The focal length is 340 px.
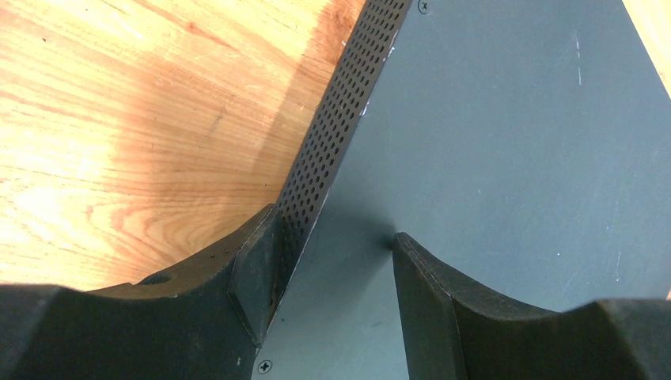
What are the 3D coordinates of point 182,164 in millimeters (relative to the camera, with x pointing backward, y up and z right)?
(-142, 12, -67)

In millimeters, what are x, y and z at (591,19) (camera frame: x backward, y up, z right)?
(-198, 102, 146)

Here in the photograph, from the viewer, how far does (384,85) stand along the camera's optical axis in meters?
0.135

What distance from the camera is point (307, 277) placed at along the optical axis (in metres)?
0.134

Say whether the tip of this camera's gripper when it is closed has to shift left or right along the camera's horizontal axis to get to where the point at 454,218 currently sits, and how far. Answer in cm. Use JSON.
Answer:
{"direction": "right", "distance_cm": 5.7}

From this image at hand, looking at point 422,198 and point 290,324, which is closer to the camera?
point 290,324

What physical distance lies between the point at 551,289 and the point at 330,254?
189 millimetres

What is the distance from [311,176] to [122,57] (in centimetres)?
8.3

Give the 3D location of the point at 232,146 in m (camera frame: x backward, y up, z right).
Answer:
(-0.151, 0.021, -0.048)

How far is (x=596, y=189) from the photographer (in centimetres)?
24.3

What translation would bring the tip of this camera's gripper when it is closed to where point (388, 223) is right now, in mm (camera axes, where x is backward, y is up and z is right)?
(0, 5, 21)

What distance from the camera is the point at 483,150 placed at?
172mm

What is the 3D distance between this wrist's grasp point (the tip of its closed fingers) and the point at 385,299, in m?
0.038

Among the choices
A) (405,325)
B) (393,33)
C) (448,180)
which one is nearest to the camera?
(405,325)

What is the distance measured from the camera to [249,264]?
0.100 metres

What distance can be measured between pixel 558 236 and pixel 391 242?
5.78 inches

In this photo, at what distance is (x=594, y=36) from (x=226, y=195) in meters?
0.230

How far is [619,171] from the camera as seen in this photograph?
255 mm

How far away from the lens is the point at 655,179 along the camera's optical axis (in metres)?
0.291

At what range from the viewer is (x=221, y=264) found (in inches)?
3.41

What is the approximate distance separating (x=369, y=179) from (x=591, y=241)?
0.217 meters

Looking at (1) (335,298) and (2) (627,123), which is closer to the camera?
(1) (335,298)

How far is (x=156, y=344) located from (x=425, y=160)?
0.127 metres

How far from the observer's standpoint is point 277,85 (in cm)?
15.6

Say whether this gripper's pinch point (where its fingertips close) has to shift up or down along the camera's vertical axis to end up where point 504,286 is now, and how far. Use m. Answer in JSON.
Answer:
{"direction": "down", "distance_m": 0.038}

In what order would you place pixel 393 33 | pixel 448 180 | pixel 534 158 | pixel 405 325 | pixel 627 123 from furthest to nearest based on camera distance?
pixel 627 123 → pixel 534 158 → pixel 448 180 → pixel 393 33 → pixel 405 325

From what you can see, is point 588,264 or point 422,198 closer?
point 422,198
